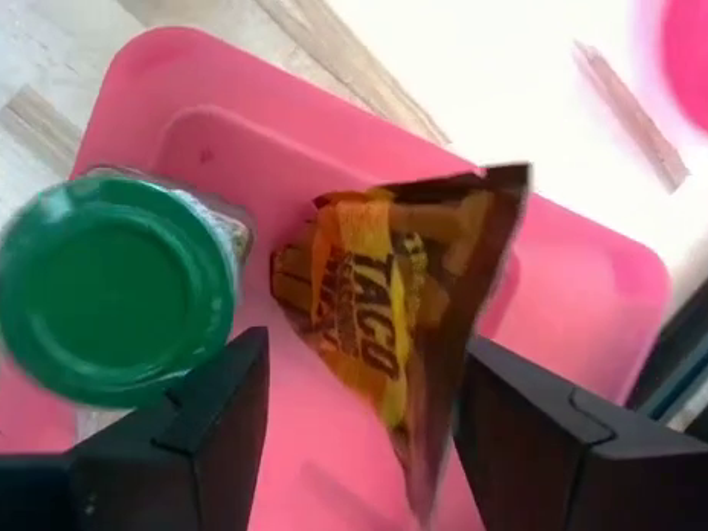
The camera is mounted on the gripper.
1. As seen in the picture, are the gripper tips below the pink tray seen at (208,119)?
yes
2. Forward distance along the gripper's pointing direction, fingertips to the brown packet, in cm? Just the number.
1.5
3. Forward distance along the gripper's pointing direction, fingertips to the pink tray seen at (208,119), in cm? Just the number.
10.4
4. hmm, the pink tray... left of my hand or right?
left
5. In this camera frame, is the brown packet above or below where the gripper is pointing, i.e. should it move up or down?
up
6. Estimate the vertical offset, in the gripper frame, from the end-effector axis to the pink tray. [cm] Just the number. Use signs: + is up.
4.2
